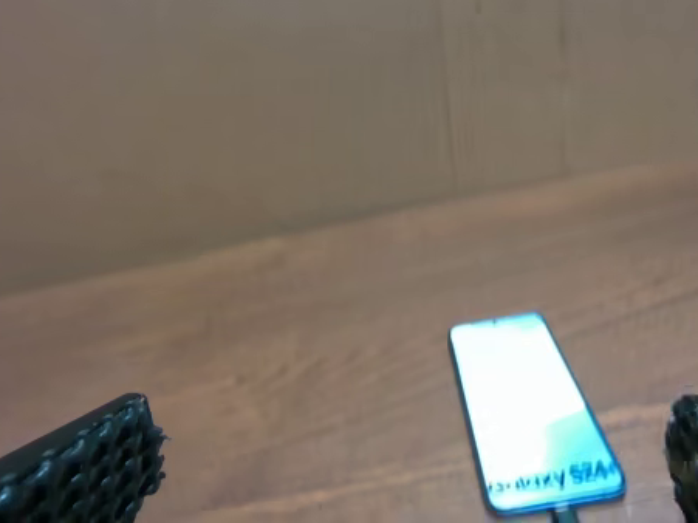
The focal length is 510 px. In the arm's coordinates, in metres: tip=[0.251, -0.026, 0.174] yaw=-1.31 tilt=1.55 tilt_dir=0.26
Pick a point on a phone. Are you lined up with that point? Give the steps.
Phone: at (547, 461)
Going straight down, the gripper lands: below the picture
Offset right in the picture ≈ 0.060 m
Offset up in the picture ≈ 0.128 m
Picture right, in the arm's axes = (cos(yaw), sin(yaw)) = (cos(-1.31), sin(-1.31)) = (0.258, -0.966)
Picture up, in the arm's axes = (-sin(yaw), cos(yaw)) = (0.966, 0.258)
Move = offset right × picture right + offset up × picture up = 0.060 × (0.258, -0.966) + 0.128 × (0.966, 0.258) = (0.139, -0.025) m
New position = tip + move = (0.251, -0.026) + (0.139, -0.025) = (0.390, -0.051) m
Length of the move = √(0.139² + (-0.025)²) = 0.141 m
Lined up (within 0.02 m)? 0.141 ≥ 0.02, so no
